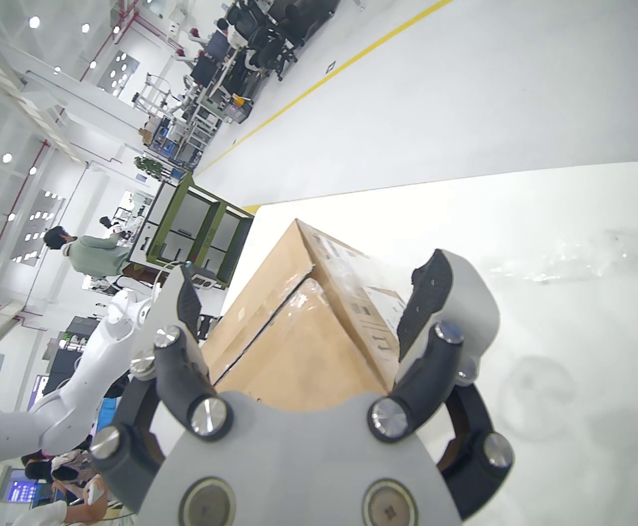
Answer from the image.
Query: How far would I have to move to get from pixel (85, 248) to pixel (122, 81) in a straight line?
A. 10.0 m
B. 4.8 m
Result: B
Query: Which is farther from the spot the photo was taken from, pixel (343, 162) or pixel (290, 162)?
A. pixel (343, 162)
B. pixel (290, 162)
Result: B
Query: What is the distance between the camera and pixel (482, 54)?
A. 0.5 m
B. 1.0 m
Result: B
Query: Depth reading at pixel (122, 81)?
A. 1.4 m
B. 3.1 m
C. 2.1 m
D. 4.8 m
Result: D
Query: Quick check: how far is pixel (482, 54) from pixel (133, 88)?
A. 6.6 m
B. 51.2 m
C. 13.1 m
D. 25.9 m
Result: A
Query: Camera distance of pixel (85, 248)?
A. 4.5 m
B. 8.7 m
C. 2.3 m
Result: C
Query: Next: pixel (310, 96) or pixel (133, 88), which is closer to the camera?
A. pixel (133, 88)
B. pixel (310, 96)
Result: B
